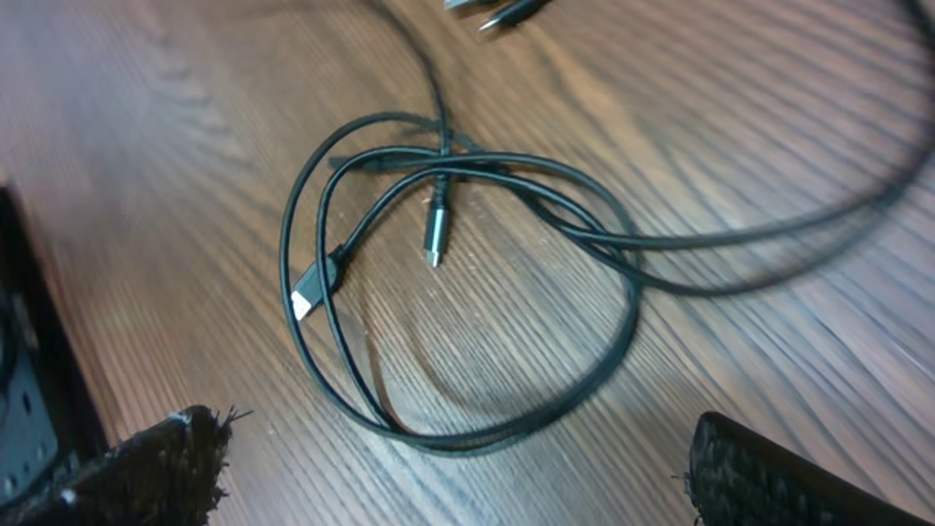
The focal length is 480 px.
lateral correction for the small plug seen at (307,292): Left
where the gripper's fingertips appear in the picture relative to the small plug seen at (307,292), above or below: Below
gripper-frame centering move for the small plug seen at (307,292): 8.4 cm left, then 4.9 cm down
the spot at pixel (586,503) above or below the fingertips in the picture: Below
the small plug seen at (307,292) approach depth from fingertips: 15.0 cm
